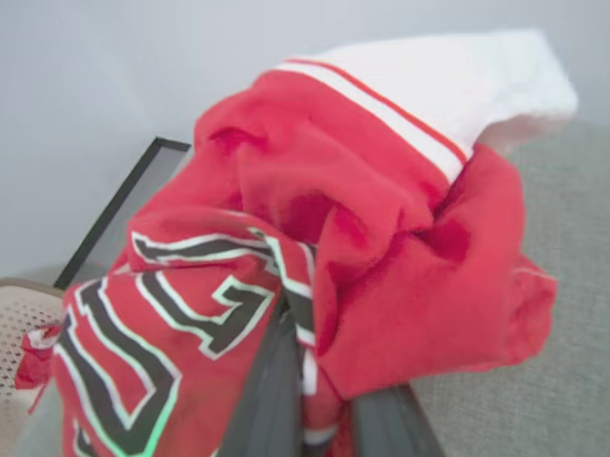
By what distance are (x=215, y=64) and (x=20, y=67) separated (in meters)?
0.283

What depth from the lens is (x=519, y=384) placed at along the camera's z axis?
146 mm

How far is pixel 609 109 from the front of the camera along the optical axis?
0.304m

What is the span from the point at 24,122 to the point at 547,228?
0.685m

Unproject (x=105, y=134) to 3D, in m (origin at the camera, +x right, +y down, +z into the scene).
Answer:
(-0.393, -0.186, 0.623)

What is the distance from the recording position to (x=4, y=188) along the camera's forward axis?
50.2 cm

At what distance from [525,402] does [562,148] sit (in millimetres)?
185

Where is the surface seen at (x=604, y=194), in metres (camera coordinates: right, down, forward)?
(0.203, -0.023, 0.194)

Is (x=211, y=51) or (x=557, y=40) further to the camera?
(x=211, y=51)

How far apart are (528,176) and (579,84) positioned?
195 mm

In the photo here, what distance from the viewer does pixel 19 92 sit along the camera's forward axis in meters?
0.463

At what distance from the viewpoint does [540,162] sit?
0.212m

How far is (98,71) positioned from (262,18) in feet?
1.187

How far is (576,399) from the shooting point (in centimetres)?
13.9

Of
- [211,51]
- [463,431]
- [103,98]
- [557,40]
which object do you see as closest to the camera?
[463,431]

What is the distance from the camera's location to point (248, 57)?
0.425 m

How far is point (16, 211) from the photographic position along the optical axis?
53.5 centimetres

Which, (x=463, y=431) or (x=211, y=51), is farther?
(x=211, y=51)

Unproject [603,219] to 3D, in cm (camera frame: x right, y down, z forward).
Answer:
(19.2, -0.5, 18.5)

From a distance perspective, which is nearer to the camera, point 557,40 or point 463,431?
point 463,431

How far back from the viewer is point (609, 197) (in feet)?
0.634

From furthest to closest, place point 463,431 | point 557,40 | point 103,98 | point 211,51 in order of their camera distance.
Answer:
point 103,98
point 211,51
point 557,40
point 463,431

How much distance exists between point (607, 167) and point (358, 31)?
10.67 inches
